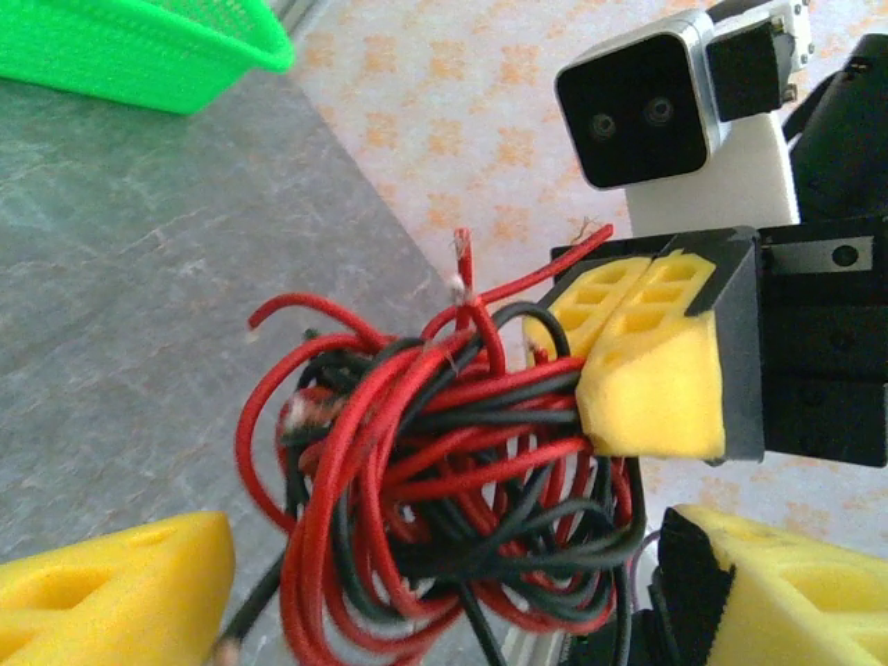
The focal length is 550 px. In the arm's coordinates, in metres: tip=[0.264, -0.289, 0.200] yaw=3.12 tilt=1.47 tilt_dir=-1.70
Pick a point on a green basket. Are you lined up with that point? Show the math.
Green basket: at (156, 54)
Where the gripper would land if it went straight down: (395, 565)
Error right in the image ~ -0.156 m
Error up in the image ~ 0.338 m
Image right, in the arm's axes = (cos(yaw), sin(yaw)) = (cos(3.12), sin(3.12)) = (-1.000, 0.022)
Image up, in the arm's axes = (-sin(yaw), cos(yaw)) = (-0.022, -1.000)
Move = error right * image right + error up * image up = -0.156 * (-1.000, 0.022) + 0.338 * (-0.022, -1.000) = (0.149, -0.341) m
Goal = tip + move = (0.264, -0.289) + (0.149, -0.341) = (0.413, -0.630) m
Length of the move = sqrt(0.149**2 + (-0.341)**2) = 0.372 m
Lined up (within 0.02 m)? 0.372 >= 0.02, so no
